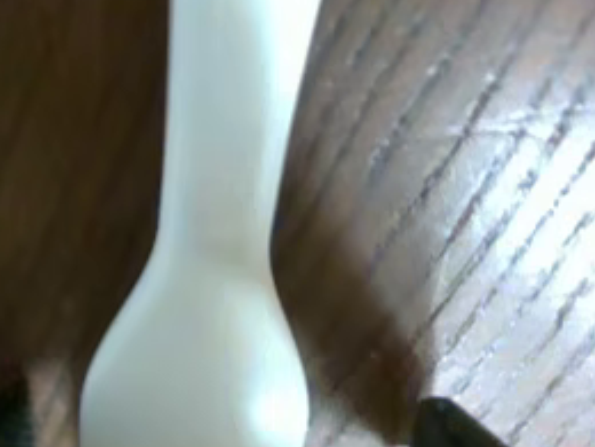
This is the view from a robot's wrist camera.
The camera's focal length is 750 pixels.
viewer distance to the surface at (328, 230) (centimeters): 8.8
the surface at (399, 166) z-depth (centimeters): 8.6
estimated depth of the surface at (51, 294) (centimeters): 8.7
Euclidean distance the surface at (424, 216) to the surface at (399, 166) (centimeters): 0.7
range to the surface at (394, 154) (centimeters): 8.5
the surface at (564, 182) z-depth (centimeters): 9.0
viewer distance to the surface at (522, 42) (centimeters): 8.1
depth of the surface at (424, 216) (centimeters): 8.9
